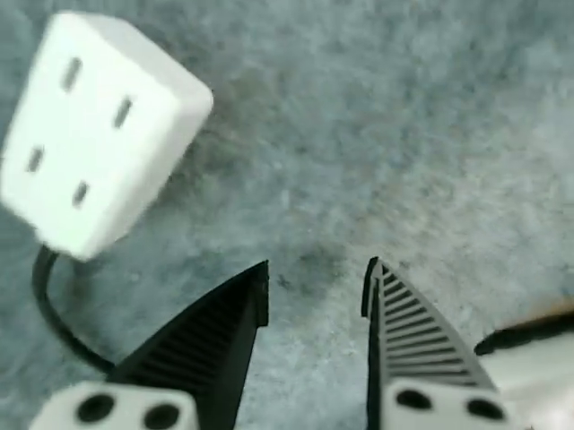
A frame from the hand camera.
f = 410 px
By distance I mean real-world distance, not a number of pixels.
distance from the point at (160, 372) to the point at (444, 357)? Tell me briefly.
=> Looks like 6.0 cm.
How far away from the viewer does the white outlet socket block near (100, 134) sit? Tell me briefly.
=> Its depth is about 10.0 cm.
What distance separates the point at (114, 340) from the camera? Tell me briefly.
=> Approximately 16.7 cm.
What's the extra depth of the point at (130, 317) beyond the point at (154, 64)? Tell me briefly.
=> Something like 6.3 cm.
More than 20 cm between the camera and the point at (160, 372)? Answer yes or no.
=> No.
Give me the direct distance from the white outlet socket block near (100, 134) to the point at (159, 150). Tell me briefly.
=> approx 1.4 cm
